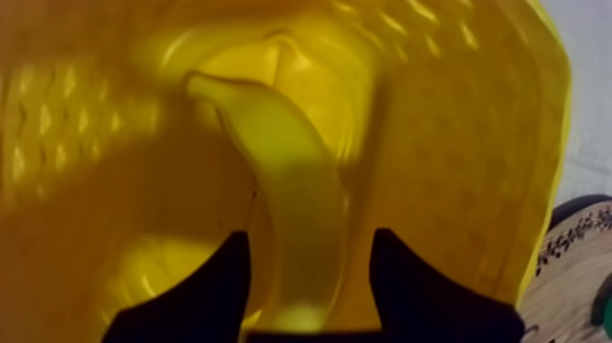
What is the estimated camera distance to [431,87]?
149 millimetres

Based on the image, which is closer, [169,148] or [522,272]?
[522,272]

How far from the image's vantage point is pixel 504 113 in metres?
0.113

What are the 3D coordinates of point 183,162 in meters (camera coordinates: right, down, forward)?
(-0.064, -0.006, 0.176)

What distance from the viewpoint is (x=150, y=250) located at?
18.3cm

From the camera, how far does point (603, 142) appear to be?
227mm

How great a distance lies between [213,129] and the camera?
175 mm

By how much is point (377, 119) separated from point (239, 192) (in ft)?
0.270

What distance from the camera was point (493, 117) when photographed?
11.8cm

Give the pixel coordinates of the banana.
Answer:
(291,182)

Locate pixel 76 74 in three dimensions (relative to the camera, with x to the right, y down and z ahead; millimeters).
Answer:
(-94, -41, 119)

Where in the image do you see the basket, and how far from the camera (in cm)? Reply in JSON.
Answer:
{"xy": [454, 137], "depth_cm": 13.9}

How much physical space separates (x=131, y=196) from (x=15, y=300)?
85mm

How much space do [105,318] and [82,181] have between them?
7.7 cm

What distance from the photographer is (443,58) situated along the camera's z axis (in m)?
0.138

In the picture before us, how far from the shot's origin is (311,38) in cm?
17.3

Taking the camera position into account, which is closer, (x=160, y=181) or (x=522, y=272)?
(x=522, y=272)

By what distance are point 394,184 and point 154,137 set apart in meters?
0.126

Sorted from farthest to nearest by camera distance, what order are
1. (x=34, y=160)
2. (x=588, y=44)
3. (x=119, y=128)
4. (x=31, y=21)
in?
(x=588, y=44) → (x=119, y=128) → (x=34, y=160) → (x=31, y=21)
